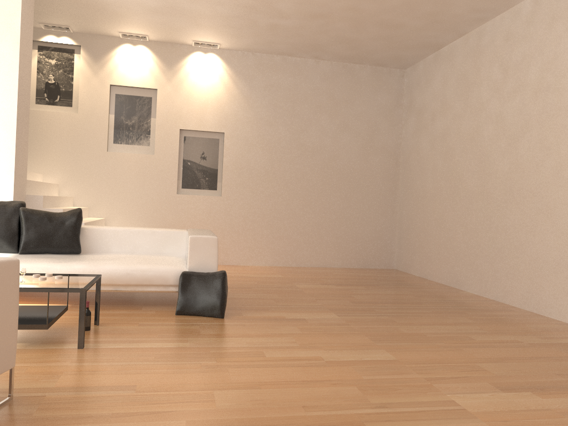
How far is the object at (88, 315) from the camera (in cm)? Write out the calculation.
Edge pixels: (88, 301), (87, 330)
Real span ~ 23.9 cm
Span in pixels = sqrt((88 - 87)**2 + (330 - 301)**2) = 29 px
Focal length ~ 490 px
Depth = focal length * real span / span in pixels = 490 * 23.9 / 29 = 403.8 cm
